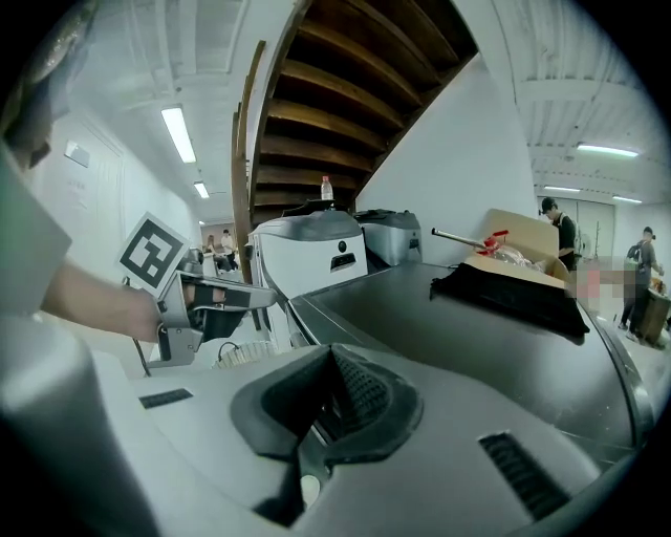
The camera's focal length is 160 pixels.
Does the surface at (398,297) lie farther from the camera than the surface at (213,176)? no
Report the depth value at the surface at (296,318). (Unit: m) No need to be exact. That's 0.28 m.
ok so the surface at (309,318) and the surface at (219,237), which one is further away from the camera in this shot The farther one is the surface at (219,237).
